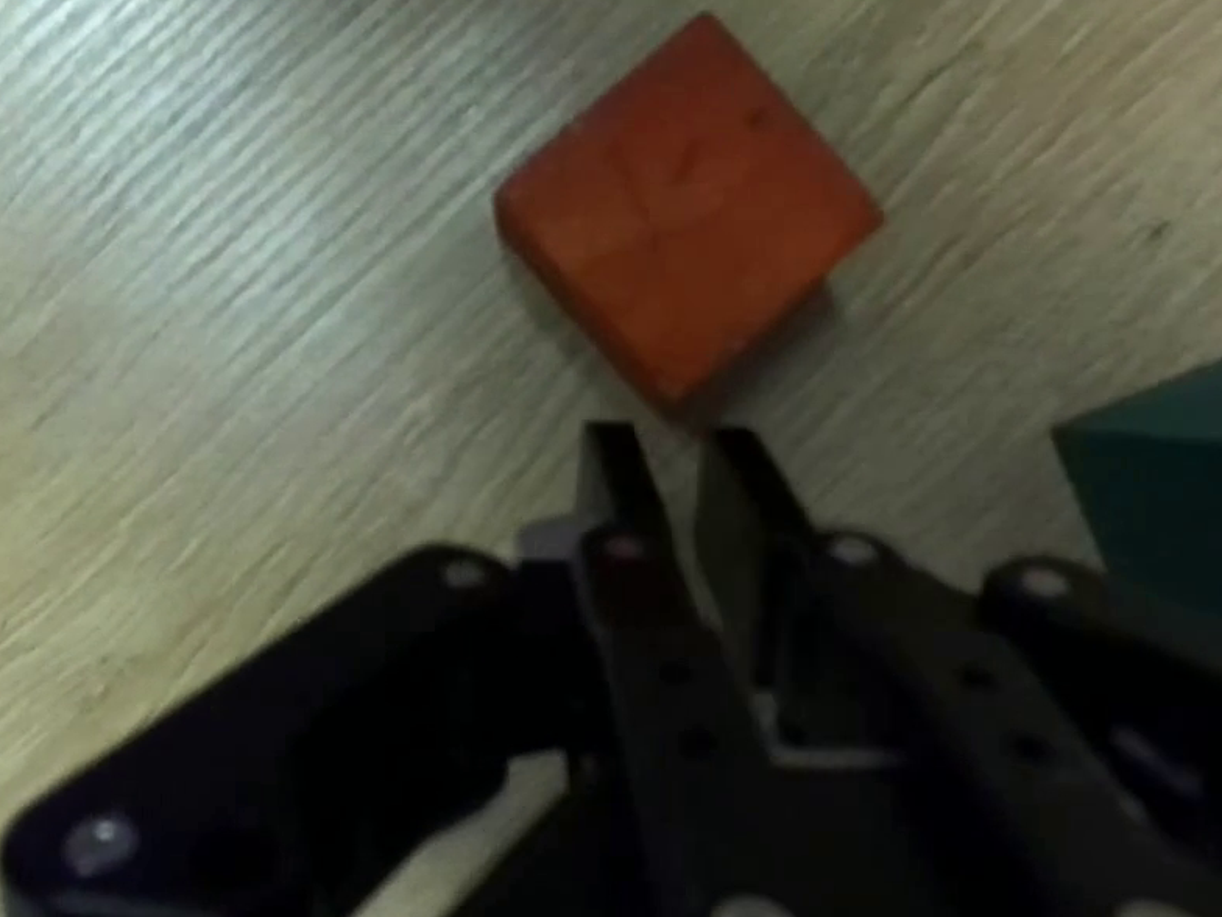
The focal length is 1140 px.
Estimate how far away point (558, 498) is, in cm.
19.4
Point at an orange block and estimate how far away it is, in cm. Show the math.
Pixel: (688, 209)
Edge pixels: (570, 313), (800, 114)
Size in the image = √((800 - 570)² + (313 - 114)²) = 304 px
True size ≈ 4.1 cm
Distance from the camera = focal length · true size / size in the image = 1140 · 4.1 / 304 = 15.4 cm
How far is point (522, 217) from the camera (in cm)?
15.9
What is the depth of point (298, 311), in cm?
19.7
